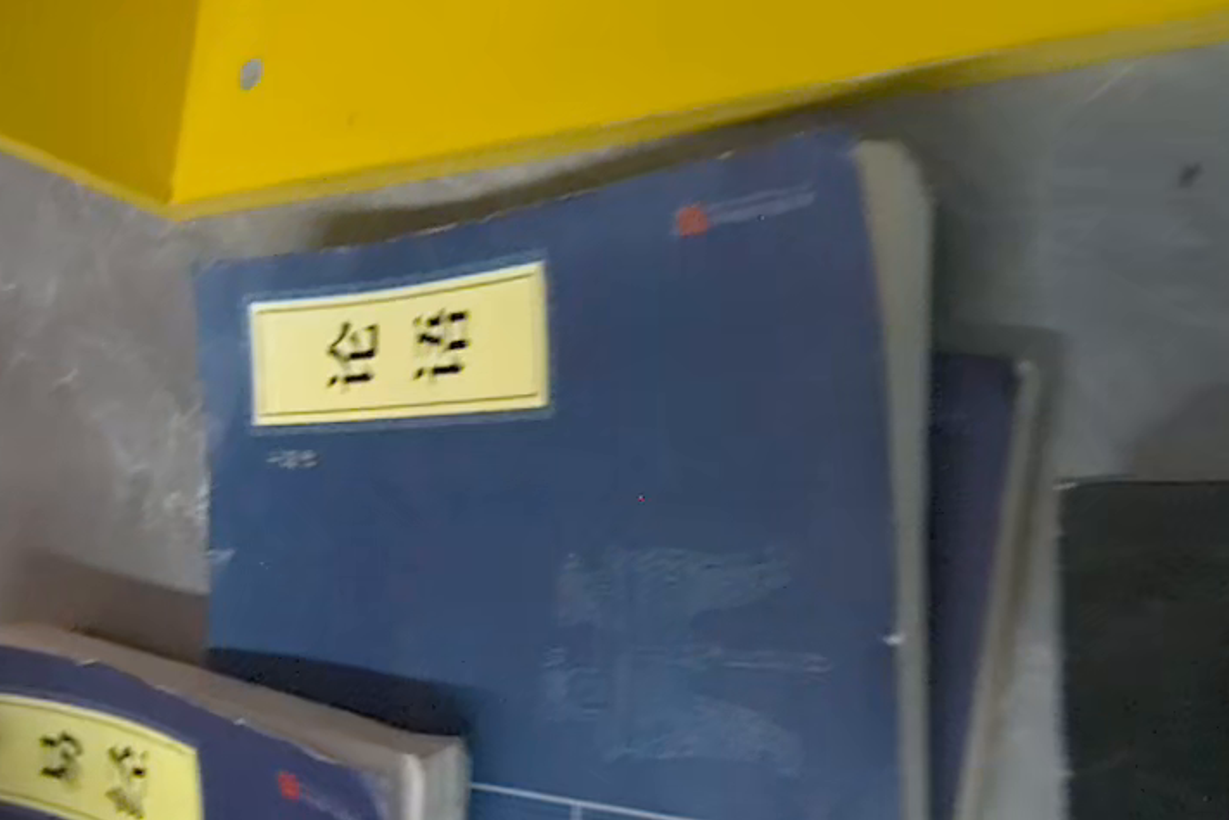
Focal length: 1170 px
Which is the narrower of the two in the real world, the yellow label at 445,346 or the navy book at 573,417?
the yellow label
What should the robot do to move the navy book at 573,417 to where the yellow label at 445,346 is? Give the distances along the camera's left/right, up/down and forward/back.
left by 3 cm, up by 2 cm, forward by 3 cm
